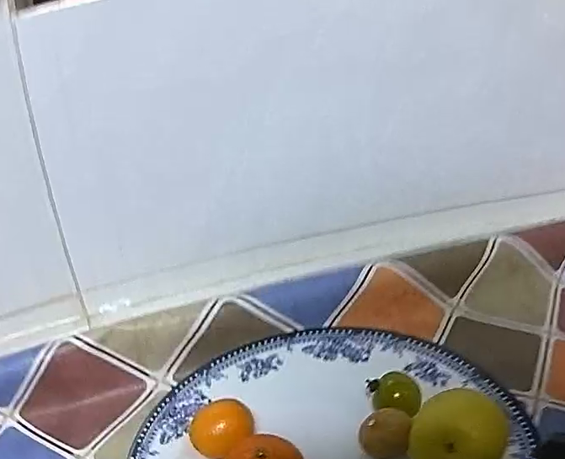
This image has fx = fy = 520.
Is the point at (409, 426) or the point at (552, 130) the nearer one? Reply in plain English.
Between the point at (409, 426) and the point at (552, 130), the one more in the foreground is the point at (409, 426).
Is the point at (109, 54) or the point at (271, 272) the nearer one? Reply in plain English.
Between the point at (109, 54) and the point at (271, 272), the one more in the foreground is the point at (109, 54).
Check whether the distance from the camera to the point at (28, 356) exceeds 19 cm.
yes
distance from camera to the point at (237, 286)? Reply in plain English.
The distance from the camera to the point at (237, 286) is 34.2 cm.
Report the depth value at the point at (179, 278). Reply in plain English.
Judging by eye, the point at (179, 278) is 34.3 cm from the camera.
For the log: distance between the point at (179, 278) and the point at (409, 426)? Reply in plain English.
The point at (409, 426) lies at a distance from the point at (179, 278) of about 18.0 cm.
